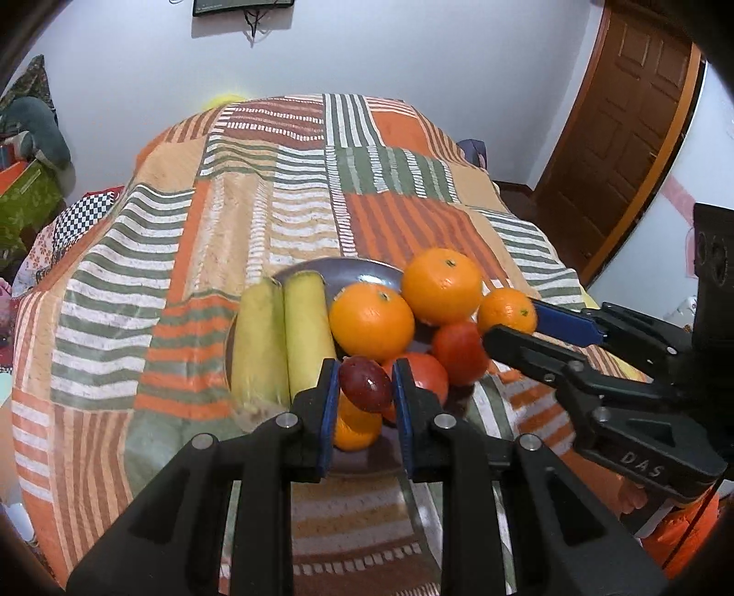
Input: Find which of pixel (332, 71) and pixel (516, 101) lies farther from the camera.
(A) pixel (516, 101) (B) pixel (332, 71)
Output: A
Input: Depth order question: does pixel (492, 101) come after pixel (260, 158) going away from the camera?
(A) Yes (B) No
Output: A
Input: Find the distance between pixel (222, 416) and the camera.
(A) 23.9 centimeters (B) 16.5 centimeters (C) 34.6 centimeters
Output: B
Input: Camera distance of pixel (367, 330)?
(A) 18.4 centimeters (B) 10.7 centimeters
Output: A
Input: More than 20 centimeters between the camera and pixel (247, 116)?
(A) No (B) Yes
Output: B
